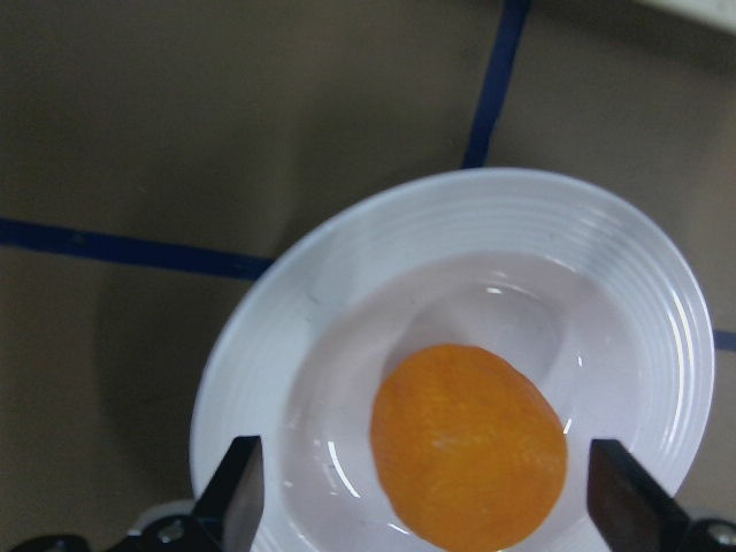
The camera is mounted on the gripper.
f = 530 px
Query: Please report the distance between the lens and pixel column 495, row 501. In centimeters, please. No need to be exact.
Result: Pixel column 495, row 501 sits about 18 cm away.
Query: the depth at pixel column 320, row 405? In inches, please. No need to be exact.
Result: Close to 9 in.
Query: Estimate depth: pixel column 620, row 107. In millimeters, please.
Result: Close to 214 mm.
